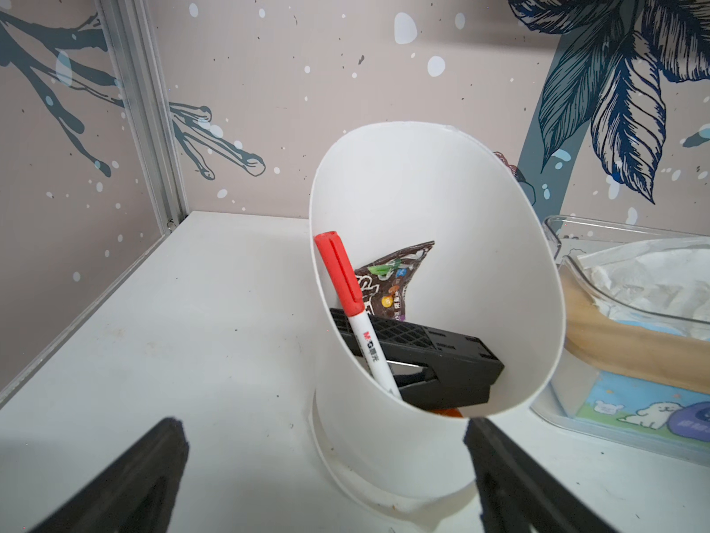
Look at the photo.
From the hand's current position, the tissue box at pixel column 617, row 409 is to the right.
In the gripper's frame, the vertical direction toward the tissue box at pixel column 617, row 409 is down.
